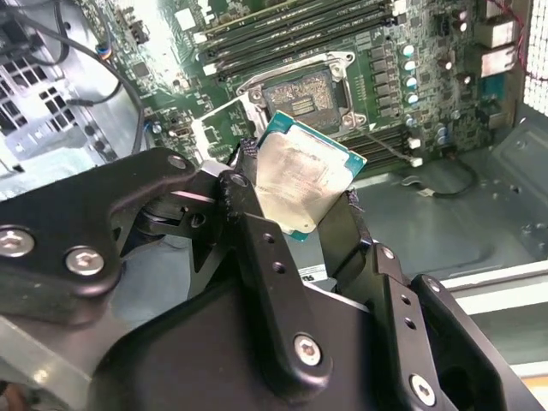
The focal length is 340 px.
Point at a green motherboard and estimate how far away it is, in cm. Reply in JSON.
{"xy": [387, 70], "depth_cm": 28.0}
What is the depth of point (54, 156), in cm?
24.2
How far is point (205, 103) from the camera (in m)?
0.300
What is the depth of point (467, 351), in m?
0.090
